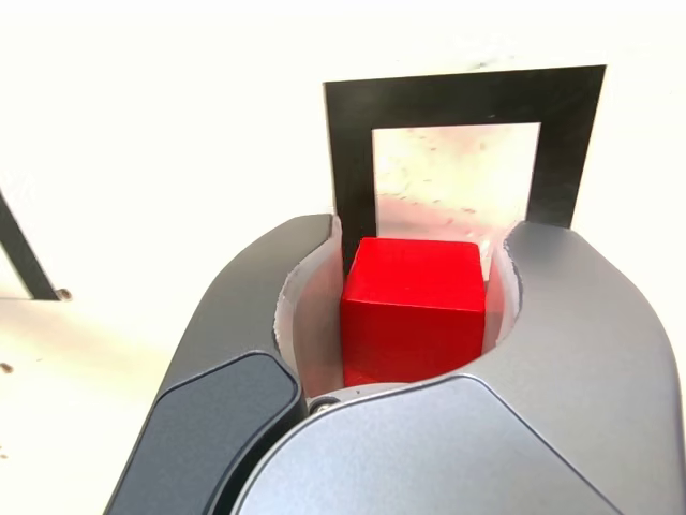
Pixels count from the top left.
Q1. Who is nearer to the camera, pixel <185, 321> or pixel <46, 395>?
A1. pixel <185, 321>

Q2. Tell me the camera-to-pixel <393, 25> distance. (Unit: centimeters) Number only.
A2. 14.3

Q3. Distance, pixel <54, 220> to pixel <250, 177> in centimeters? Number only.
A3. 11.3

